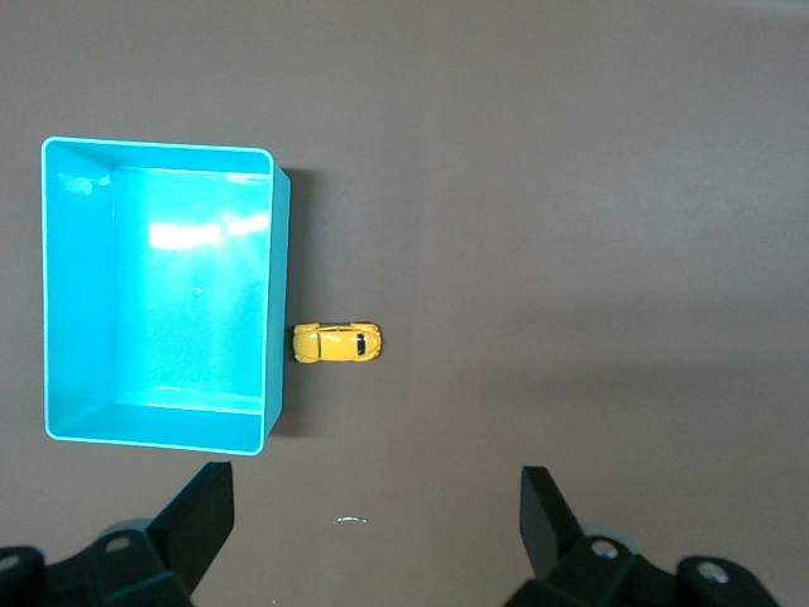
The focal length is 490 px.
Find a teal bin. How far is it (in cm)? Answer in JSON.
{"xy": [167, 234], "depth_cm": 60.1}
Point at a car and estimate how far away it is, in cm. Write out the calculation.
Position in the image: (338, 342)
Endpoints: (293, 342), (381, 342)
Span in the image = 381 - 293 = 88 px
Physical span ≈ 10.4 cm
Distance from the camera = focal length * physical span / span in the image = 490 * 10.4 / 88 = 57.9 cm
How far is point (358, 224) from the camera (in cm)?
59.4
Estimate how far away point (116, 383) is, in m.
0.620
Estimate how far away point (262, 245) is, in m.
0.600
